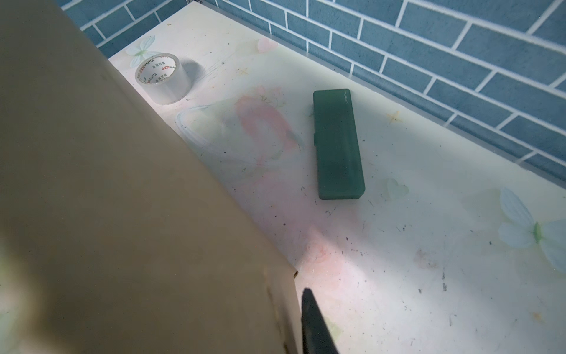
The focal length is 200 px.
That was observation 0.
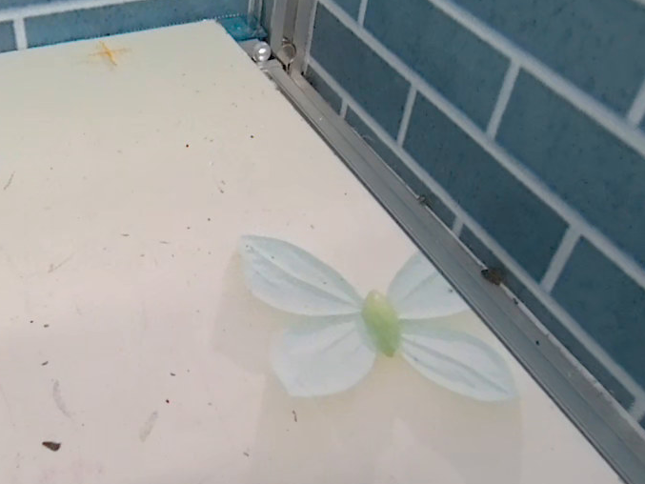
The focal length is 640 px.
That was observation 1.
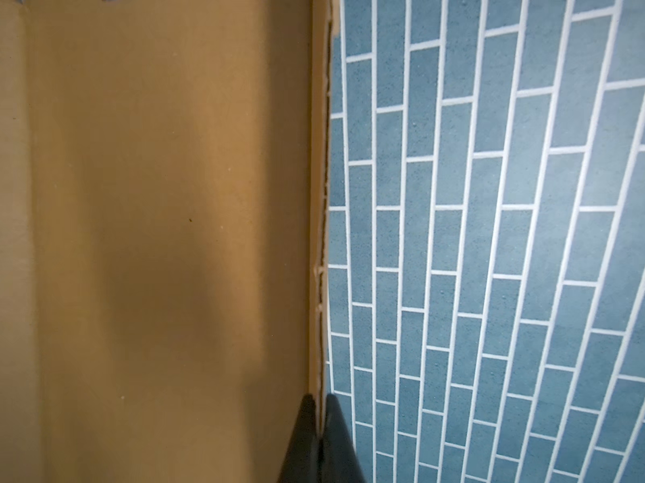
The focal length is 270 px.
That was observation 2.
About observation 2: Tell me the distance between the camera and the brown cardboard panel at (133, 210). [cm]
13.0
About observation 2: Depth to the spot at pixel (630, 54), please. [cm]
30.0
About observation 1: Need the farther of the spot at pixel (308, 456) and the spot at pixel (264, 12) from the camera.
spot at pixel (264, 12)
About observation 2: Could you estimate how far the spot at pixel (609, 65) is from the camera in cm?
30.6
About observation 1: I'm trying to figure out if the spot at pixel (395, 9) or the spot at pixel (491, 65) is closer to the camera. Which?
spot at pixel (491, 65)
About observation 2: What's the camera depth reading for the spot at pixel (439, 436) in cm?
48.9
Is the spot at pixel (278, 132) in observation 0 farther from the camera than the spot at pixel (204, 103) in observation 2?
yes
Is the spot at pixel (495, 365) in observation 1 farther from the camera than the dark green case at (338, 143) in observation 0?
no
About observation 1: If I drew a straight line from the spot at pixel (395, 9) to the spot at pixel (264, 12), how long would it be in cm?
11.1
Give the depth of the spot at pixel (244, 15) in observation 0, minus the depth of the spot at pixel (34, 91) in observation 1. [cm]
20.8
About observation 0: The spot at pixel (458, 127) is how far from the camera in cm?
37.9
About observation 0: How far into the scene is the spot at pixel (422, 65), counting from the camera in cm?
34.7
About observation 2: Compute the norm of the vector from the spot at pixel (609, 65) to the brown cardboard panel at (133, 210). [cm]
46.3
